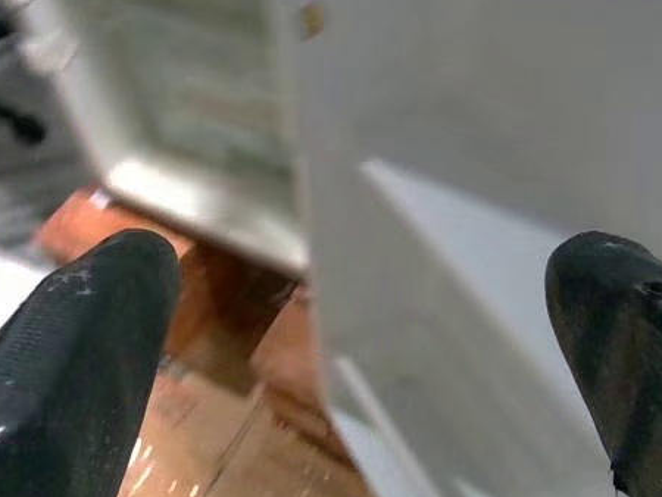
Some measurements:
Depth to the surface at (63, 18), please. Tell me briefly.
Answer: 61.5 cm.
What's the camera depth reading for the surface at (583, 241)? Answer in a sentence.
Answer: It's 9.4 cm away.
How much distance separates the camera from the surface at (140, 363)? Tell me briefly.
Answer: Looks like 8.3 cm.
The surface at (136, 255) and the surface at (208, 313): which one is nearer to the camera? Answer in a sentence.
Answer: Pretty sure it's the surface at (136, 255).
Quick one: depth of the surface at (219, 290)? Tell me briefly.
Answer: 90.3 cm, roughly.
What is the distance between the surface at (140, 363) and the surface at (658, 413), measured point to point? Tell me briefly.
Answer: approx 6.7 cm
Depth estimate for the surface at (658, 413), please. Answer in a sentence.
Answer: It's 7.2 cm away.
